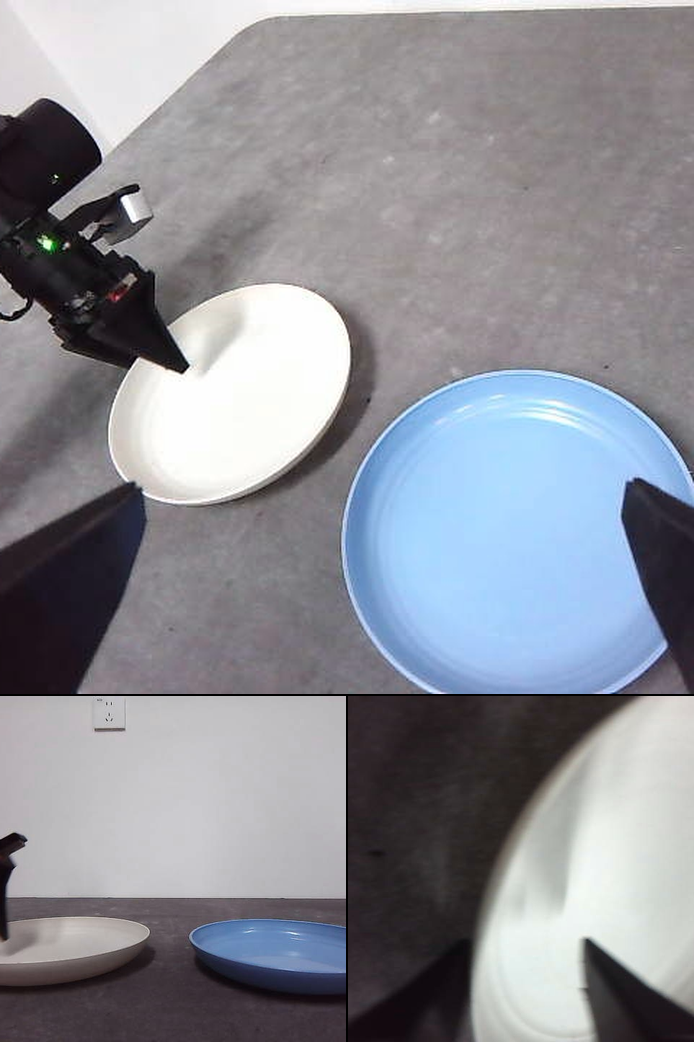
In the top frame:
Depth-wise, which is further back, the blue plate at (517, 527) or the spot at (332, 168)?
spot at (332, 168)
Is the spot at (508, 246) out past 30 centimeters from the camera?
yes
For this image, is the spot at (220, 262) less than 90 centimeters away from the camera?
yes
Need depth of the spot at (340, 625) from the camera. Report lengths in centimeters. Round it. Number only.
38
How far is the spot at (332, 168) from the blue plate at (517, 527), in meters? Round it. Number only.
0.43
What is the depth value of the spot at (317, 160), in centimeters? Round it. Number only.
69
